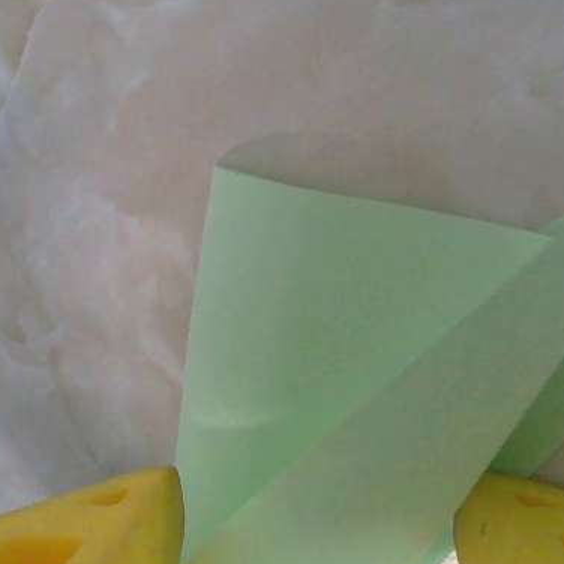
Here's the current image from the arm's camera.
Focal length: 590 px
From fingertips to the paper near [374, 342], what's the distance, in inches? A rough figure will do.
1
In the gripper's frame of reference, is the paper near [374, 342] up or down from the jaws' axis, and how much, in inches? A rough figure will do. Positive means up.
1
